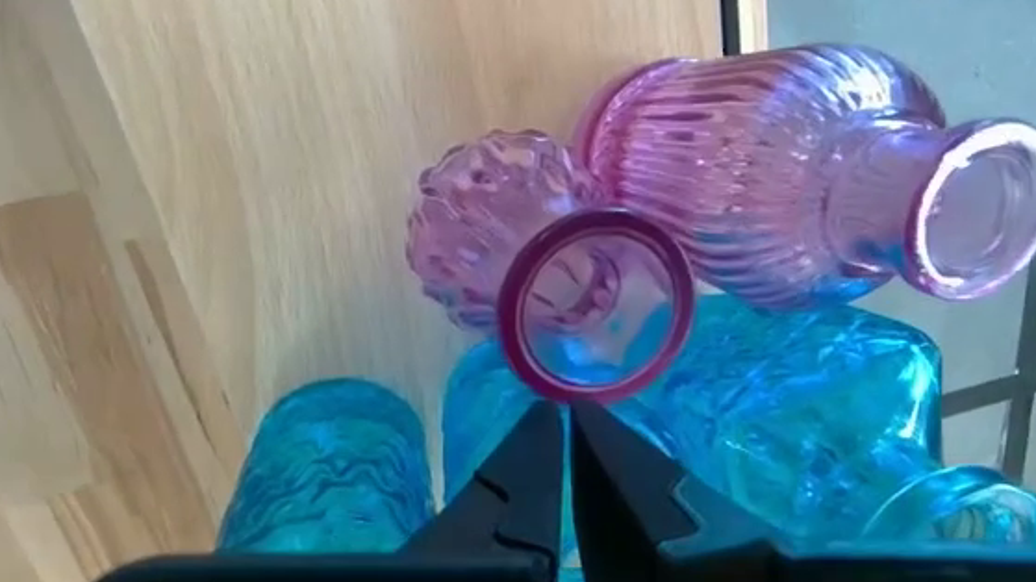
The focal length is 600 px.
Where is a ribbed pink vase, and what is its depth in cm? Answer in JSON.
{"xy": [783, 152], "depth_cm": 13.2}
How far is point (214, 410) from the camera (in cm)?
25.7
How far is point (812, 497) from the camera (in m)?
0.135
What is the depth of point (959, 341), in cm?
148.6
